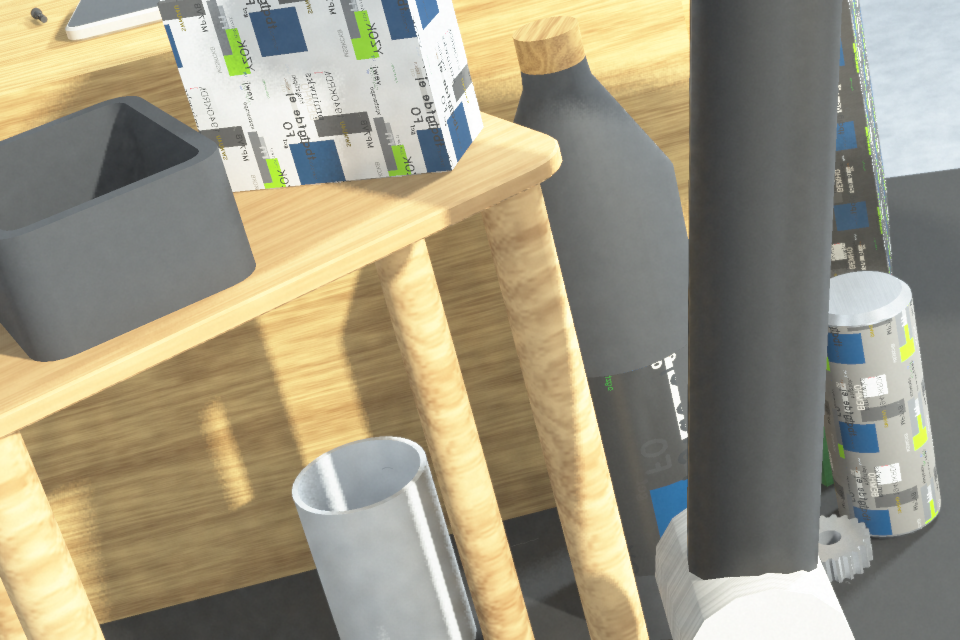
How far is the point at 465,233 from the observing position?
37.23 inches

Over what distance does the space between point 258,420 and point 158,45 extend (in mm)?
214

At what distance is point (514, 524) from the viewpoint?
1019mm

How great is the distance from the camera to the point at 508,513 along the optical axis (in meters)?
1.02

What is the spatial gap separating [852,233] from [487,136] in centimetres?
43.6

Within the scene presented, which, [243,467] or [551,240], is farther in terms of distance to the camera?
[243,467]

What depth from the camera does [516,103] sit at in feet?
3.01

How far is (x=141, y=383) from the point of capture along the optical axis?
0.96 meters

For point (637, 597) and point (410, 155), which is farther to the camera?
point (637, 597)

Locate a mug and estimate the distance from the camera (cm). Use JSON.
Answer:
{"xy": [383, 543], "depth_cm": 87.1}

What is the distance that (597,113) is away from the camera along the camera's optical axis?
79.5cm

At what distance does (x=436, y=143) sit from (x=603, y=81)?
0.25 m

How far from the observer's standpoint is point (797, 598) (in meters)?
0.60

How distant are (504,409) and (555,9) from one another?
0.23 metres

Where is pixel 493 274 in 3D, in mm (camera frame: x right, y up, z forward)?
(7, 25, 957)

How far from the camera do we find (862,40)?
1.18m

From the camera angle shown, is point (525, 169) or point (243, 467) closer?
point (525, 169)

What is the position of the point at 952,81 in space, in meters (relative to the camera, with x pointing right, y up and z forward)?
(0.840, 0.424, 3.159)

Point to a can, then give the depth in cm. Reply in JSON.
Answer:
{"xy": [878, 407], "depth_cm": 88.4}
